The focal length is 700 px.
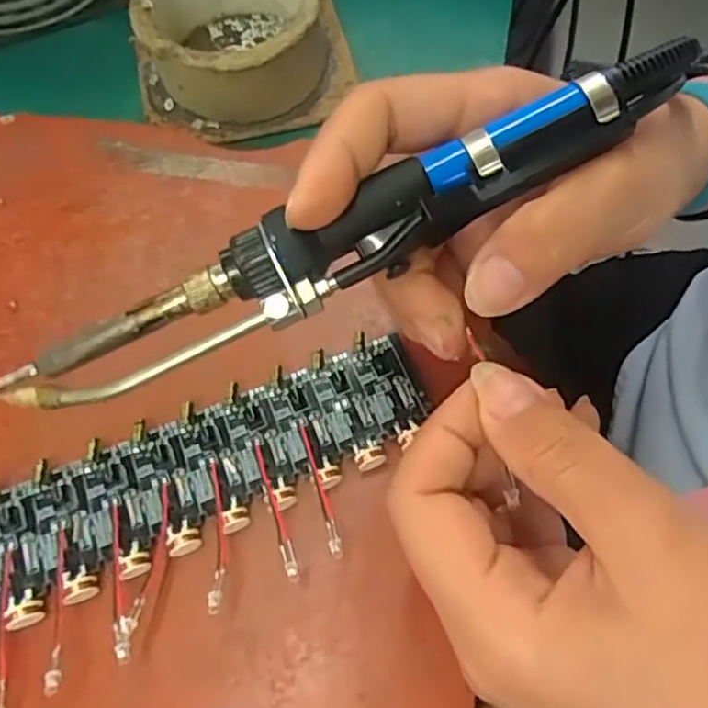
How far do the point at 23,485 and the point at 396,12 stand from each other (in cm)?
30.5

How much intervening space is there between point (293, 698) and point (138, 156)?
8.58 inches

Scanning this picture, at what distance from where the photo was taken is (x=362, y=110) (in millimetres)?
184

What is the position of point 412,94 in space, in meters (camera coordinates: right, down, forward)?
(0.017, -0.073, 0.189)

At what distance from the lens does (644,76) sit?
0.611 ft

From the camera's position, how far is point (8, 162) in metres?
0.309

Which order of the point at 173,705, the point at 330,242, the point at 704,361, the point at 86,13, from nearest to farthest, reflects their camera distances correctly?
the point at 330,242 < the point at 173,705 < the point at 704,361 < the point at 86,13

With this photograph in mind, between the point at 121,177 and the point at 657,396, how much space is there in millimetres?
288

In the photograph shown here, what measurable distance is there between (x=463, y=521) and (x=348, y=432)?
83 millimetres

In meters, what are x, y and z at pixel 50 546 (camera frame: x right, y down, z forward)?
(-0.092, 0.058, 0.241)

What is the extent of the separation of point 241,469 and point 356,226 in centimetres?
10.0

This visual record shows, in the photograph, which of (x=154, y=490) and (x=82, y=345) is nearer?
(x=82, y=345)

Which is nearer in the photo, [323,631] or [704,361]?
[323,631]

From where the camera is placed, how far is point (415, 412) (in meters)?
0.249

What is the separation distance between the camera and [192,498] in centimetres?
24.4

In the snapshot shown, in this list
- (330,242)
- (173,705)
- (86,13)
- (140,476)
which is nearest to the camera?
(330,242)

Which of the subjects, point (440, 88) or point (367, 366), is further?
point (367, 366)

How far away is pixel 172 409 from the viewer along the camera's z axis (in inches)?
10.08

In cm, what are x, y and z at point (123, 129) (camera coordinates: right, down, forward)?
(-9.9, -10.0, 31.3)

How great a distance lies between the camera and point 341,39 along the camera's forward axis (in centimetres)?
37.2

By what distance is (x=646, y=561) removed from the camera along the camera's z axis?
15.7cm

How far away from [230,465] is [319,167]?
113mm

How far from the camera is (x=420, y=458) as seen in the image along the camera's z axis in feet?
0.587
